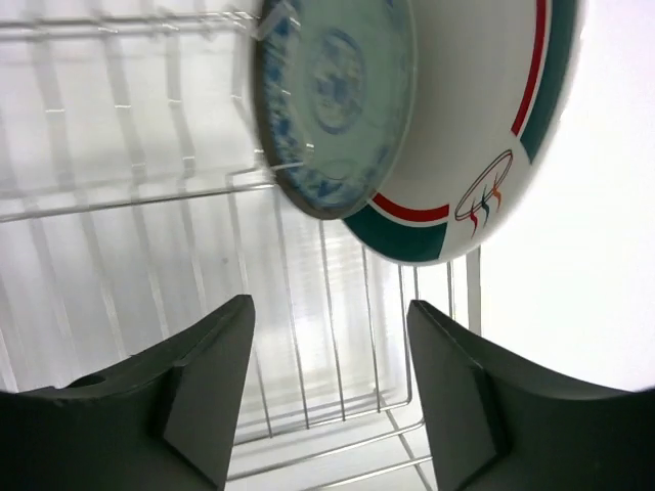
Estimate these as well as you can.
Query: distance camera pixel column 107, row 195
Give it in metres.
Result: The camera is 0.275 metres from pixel column 107, row 195.
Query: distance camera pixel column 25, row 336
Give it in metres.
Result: The camera is 0.279 metres from pixel column 25, row 336.
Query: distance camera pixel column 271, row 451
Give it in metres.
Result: The camera is 0.339 metres from pixel column 271, row 451.
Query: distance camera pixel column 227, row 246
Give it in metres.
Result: The camera is 0.300 metres from pixel column 227, row 246.
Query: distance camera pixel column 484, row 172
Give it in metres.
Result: The camera is 0.163 metres from pixel column 484, row 172.
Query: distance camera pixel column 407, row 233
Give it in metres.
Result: The camera is 0.211 metres from pixel column 407, row 233.
